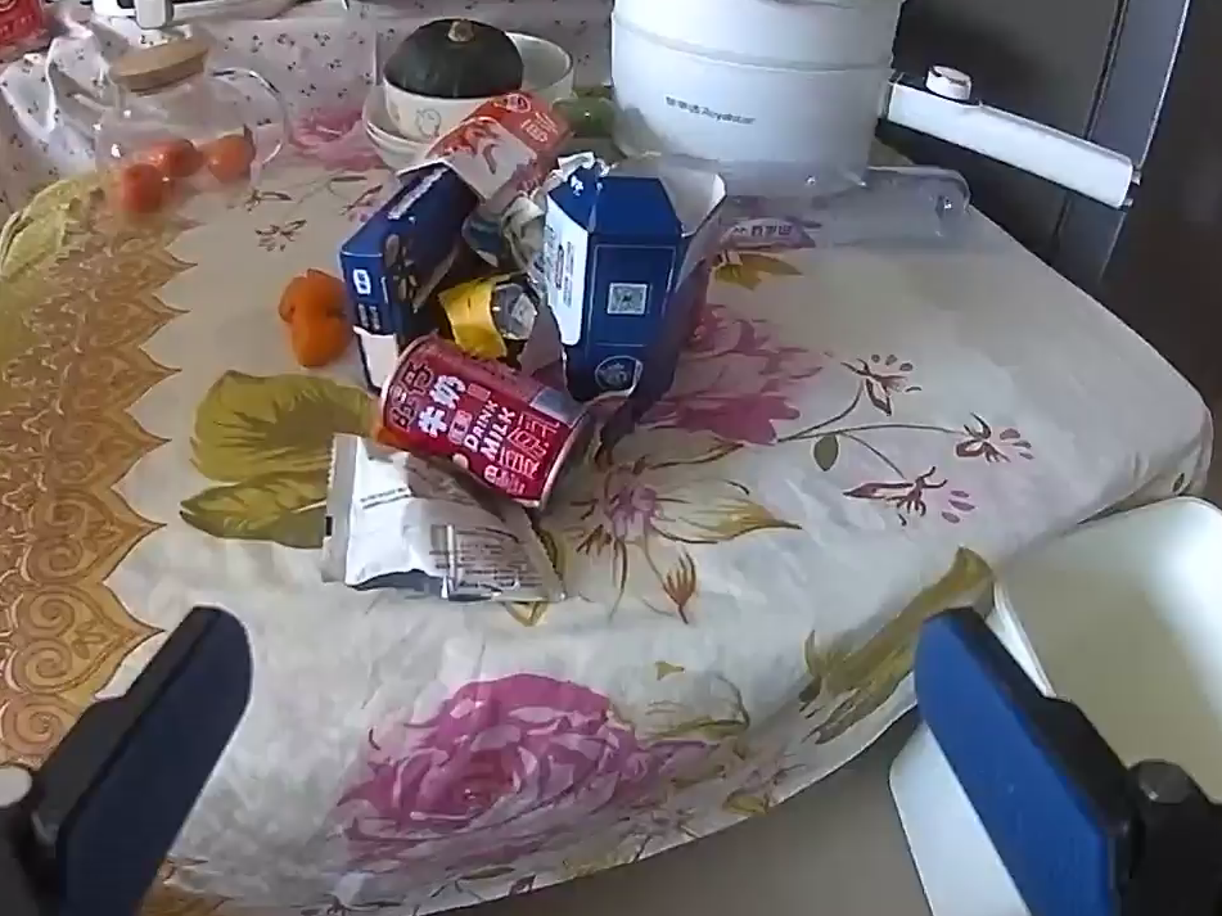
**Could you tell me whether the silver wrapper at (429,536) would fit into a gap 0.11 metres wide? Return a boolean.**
true

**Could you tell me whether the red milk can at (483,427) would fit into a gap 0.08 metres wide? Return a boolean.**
true

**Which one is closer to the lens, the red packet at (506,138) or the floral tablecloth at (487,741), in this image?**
I'd say the floral tablecloth.

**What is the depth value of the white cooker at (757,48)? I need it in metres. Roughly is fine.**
I'd estimate 0.48 metres.

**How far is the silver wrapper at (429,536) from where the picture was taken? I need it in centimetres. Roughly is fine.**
About 31 centimetres.

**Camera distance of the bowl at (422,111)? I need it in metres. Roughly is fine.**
0.54 metres, roughly.

